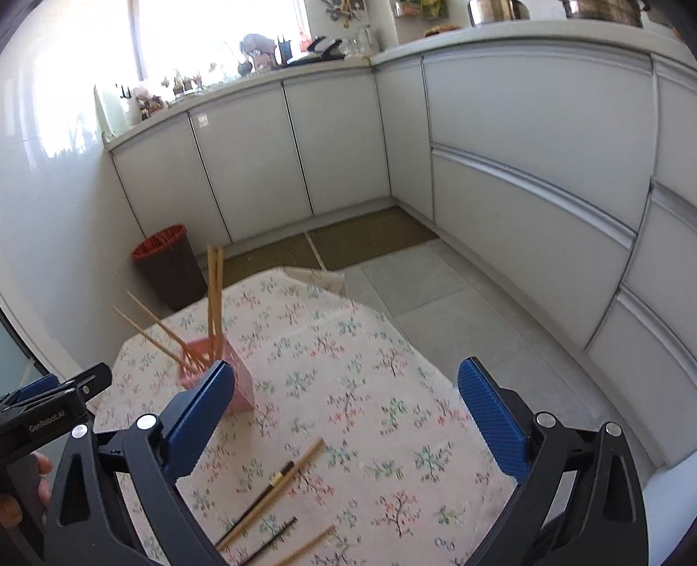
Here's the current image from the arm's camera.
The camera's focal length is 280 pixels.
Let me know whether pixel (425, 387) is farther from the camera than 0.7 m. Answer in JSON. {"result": false}
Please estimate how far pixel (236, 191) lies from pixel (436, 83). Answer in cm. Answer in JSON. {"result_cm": 90.3}
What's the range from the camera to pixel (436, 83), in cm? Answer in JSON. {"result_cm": 67.3}
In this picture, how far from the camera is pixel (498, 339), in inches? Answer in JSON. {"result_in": 27.1}
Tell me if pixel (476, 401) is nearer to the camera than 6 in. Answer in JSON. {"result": true}
